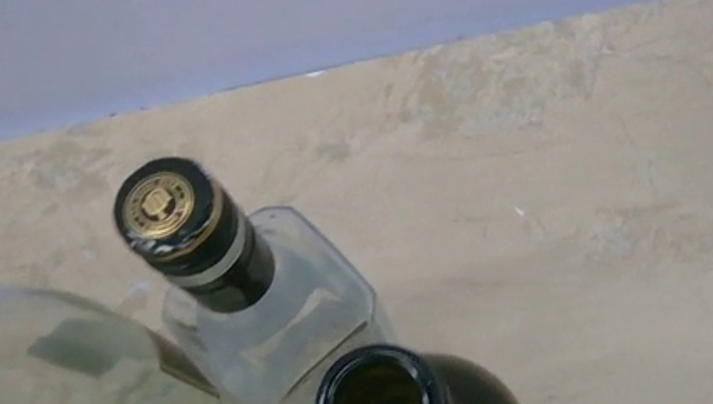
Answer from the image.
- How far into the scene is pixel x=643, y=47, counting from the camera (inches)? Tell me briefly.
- From the viewpoint of this photo, pixel x=643, y=47 is 19.9 inches away.
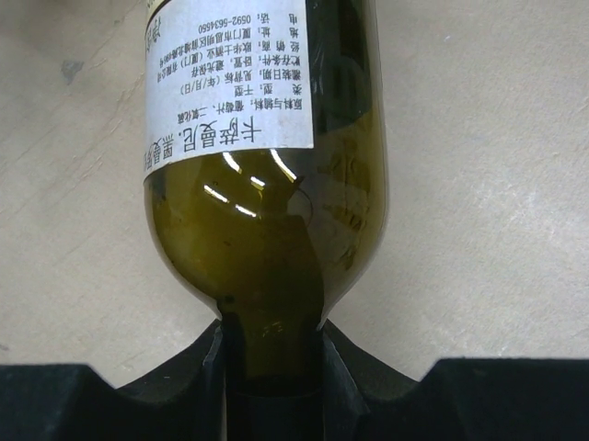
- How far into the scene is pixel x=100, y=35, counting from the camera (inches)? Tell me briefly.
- From the viewpoint of this photo, pixel x=100, y=35 is 9.9 inches away.
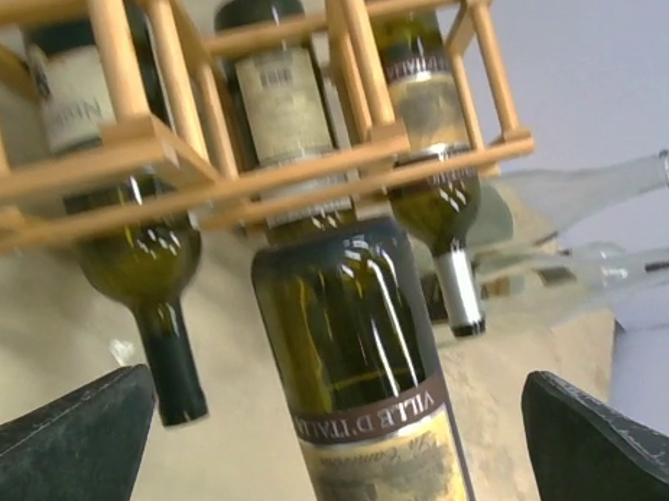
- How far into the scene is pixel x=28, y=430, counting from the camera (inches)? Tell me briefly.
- From the viewpoint of this photo, pixel x=28, y=430 is 4.0 inches away.
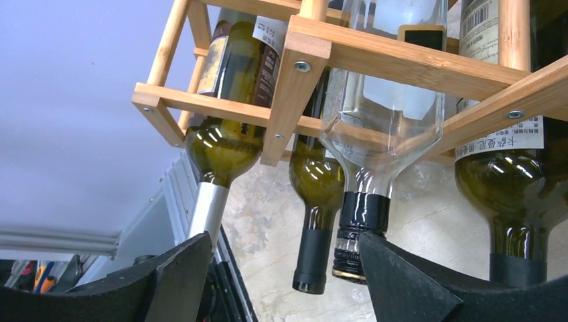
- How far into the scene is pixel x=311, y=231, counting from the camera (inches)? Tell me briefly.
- From the viewpoint of this photo, pixel x=311, y=231 is 10.4 inches away.
